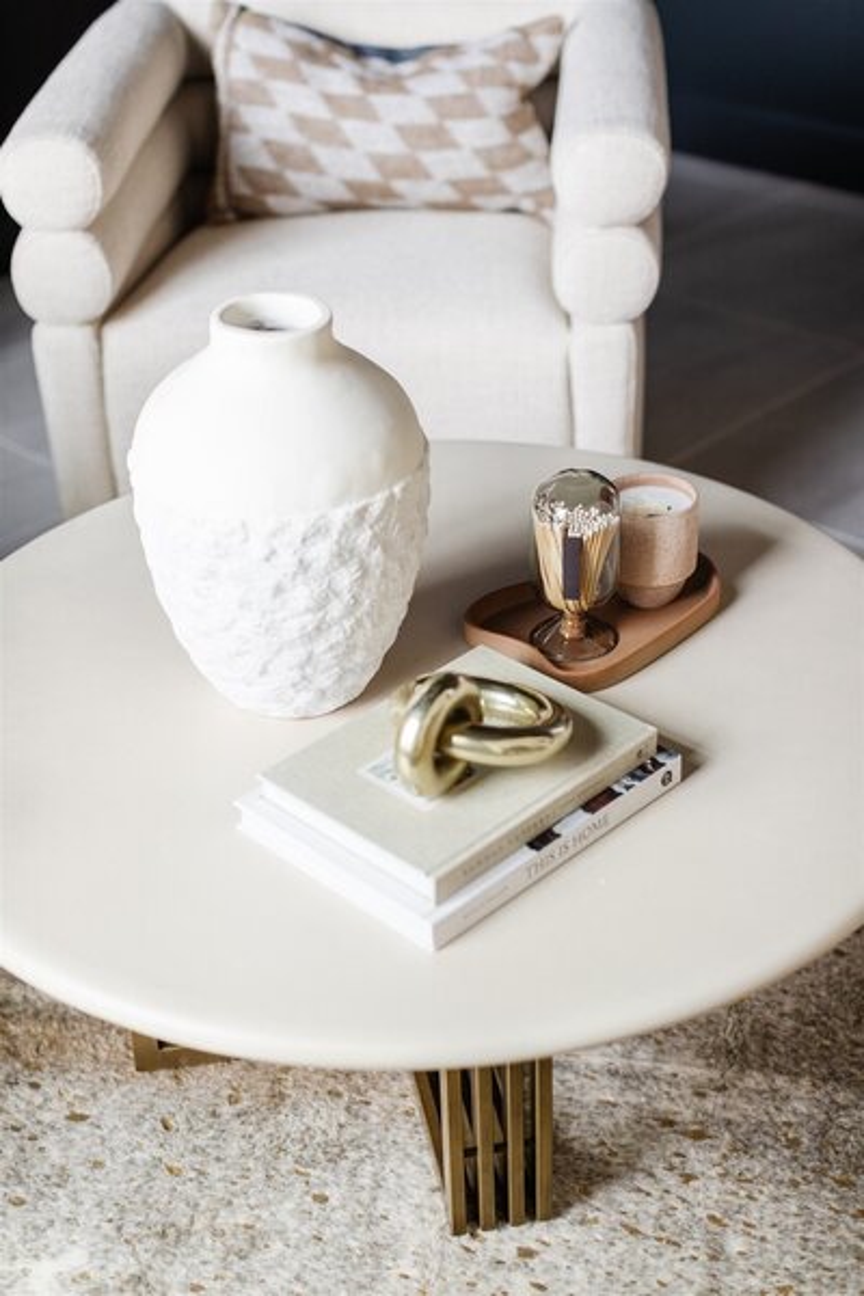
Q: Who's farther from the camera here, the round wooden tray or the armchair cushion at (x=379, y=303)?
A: The armchair cushion.
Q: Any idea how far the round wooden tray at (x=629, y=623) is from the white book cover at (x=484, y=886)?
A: 0.41 metres.
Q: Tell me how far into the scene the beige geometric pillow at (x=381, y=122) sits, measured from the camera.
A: 3.23 metres.
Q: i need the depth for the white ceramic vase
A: 2.03 metres.
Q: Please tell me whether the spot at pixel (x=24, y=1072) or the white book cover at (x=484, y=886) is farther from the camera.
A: The spot at pixel (x=24, y=1072).
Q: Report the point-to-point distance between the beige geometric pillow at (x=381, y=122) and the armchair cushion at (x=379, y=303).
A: 0.31 metres.
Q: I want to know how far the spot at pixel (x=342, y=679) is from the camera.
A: 2.16 metres.
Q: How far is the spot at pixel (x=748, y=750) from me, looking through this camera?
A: 2.11 metres.
